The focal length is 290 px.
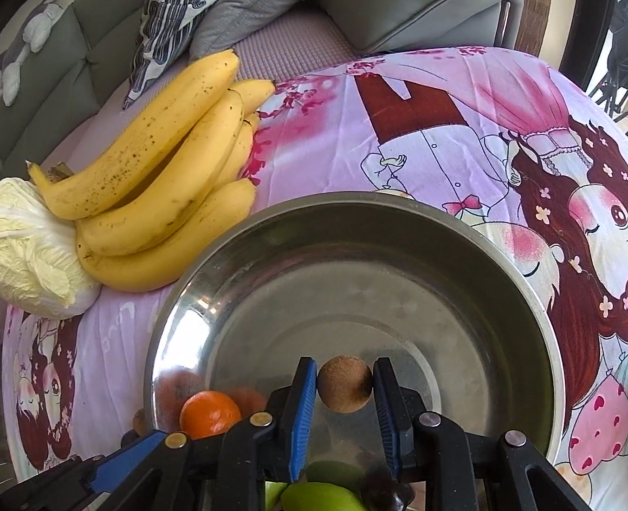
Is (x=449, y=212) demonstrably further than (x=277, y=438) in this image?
Yes

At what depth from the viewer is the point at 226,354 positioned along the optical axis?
0.17m

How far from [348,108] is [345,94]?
0.086ft

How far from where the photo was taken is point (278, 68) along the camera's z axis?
315 millimetres

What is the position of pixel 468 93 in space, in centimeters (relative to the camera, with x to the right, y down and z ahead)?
(13.9, -16.0, 20.9)

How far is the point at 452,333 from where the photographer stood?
138 millimetres

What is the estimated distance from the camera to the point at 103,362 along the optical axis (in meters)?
0.20

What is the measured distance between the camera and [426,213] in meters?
0.14

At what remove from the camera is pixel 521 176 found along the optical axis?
0.528 feet

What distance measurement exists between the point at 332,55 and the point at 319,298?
32.1 centimetres

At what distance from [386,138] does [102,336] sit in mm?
306

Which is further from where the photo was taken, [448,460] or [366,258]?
[366,258]

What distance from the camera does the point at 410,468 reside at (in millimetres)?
58

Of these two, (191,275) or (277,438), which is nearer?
(277,438)

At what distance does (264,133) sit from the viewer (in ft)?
0.84

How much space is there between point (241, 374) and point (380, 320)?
0.09m

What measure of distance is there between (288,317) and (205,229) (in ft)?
0.29

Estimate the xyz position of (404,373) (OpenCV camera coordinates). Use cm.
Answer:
(4.8, 6.3, 13.9)

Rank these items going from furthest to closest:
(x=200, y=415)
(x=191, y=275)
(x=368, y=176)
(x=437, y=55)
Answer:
1. (x=437, y=55)
2. (x=368, y=176)
3. (x=191, y=275)
4. (x=200, y=415)

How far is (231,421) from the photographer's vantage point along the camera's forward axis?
126mm

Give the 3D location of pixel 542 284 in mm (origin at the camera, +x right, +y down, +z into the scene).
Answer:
(136, 13, 130)

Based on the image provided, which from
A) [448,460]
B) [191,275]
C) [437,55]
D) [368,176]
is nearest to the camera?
[448,460]

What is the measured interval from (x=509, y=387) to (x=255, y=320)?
155 millimetres
